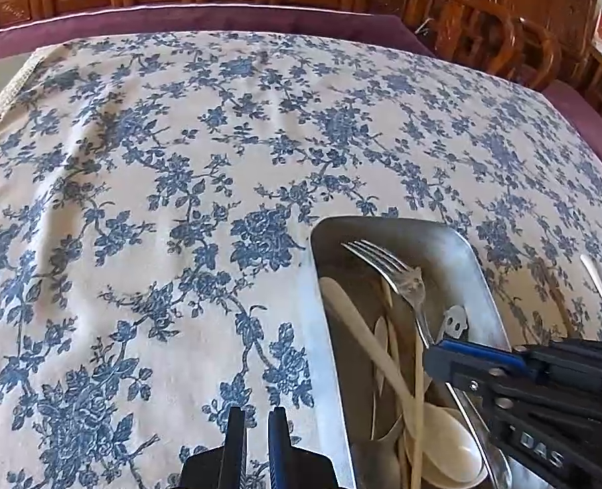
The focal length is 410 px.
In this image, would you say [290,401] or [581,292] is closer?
[290,401]

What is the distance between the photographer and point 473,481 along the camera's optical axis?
0.20m

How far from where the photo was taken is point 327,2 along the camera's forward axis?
1156 mm

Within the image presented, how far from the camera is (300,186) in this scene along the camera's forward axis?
371 mm

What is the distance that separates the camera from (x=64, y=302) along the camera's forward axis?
25.2 cm

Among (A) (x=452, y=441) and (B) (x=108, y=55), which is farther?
(B) (x=108, y=55)

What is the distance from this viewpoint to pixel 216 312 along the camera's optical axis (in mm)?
270

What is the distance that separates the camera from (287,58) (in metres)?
0.56

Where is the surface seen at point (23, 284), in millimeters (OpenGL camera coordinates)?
(-204, -22, -252)

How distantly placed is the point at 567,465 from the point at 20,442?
0.28 metres

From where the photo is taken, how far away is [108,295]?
263 millimetres

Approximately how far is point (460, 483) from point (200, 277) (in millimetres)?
222

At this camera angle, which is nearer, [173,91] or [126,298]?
[126,298]

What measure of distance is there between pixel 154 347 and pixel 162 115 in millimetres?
278

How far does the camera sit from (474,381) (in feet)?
0.56

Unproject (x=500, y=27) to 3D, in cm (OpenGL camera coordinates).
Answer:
(48.5, 54.4, -80.6)

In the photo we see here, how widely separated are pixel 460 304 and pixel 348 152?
0.650 feet

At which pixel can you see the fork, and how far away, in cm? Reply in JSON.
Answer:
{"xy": [391, 273], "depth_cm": 28.3}
